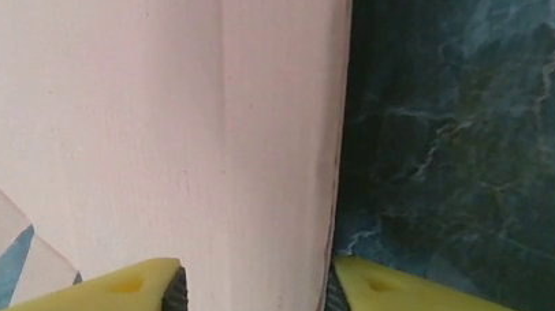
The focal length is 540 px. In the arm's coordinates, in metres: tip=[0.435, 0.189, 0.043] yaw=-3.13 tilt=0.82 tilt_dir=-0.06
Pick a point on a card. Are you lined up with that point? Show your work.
Card: pixel (125, 57)
Going straight down, the gripper lands at: (321, 234)
Offset right in the picture ≈ -0.079 m
Offset up in the picture ≈ 0.014 m
Picture right, in the arm's axes = (cos(yaw), sin(yaw)) = (cos(-3.13), sin(-3.13)) = (-1.000, -0.012)
Picture up, in the arm's axes = (-sin(yaw), cos(yaw)) = (0.012, -1.000)
Move = offset right × picture right + offset up × picture up = -0.079 × (-1.000, -0.012) + 0.014 × (0.012, -1.000) = (0.079, -0.013) m
New position = tip + move = (0.435, 0.189) + (0.079, -0.013) = (0.514, 0.176) m
Distance to move = √(0.079² + (-0.013)²) = 0.080 m
Lined up (within 0.02 m)? 0.080 ≥ 0.02, so no
